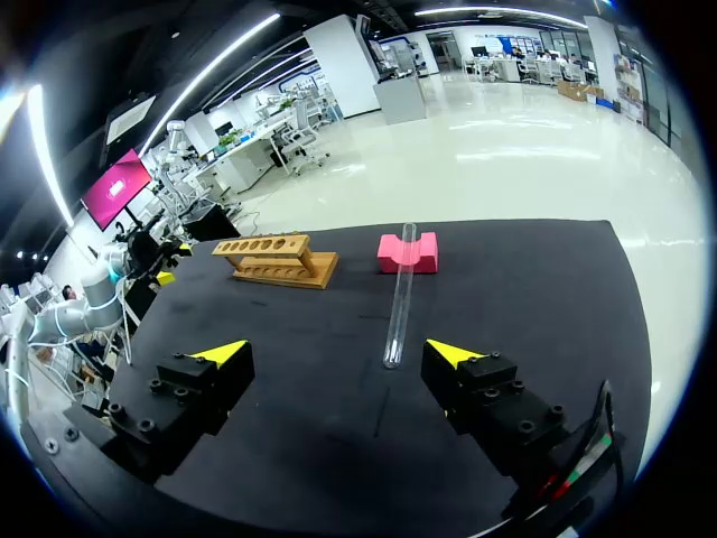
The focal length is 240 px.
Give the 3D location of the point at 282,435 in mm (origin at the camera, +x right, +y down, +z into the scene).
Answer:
(-74, 212, 223)

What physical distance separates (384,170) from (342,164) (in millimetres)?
731

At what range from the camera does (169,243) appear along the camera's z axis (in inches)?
18.68

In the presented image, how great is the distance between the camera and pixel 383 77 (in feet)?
10.148

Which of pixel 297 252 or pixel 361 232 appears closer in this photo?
pixel 297 252

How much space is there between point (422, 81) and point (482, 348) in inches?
241.88

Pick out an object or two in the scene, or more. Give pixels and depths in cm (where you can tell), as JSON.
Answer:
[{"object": "pink block", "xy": [427, 256], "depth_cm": 29.0}, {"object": "rack", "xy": [276, 257]}, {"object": "test tube", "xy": [398, 304], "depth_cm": 29.1}]

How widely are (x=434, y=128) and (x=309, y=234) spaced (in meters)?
3.085

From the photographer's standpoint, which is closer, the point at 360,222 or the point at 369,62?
the point at 360,222

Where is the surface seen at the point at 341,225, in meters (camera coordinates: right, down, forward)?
(-0.021, -0.283, 1.898)

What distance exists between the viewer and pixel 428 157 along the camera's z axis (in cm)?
218.3

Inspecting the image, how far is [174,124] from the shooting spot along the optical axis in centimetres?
186.2

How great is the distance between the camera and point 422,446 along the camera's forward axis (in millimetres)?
170

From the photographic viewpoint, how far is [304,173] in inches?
121.65

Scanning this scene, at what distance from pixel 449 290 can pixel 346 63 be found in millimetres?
5062

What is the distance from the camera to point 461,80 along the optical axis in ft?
12.782

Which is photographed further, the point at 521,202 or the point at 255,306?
the point at 521,202

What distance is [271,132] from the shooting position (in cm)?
307.9
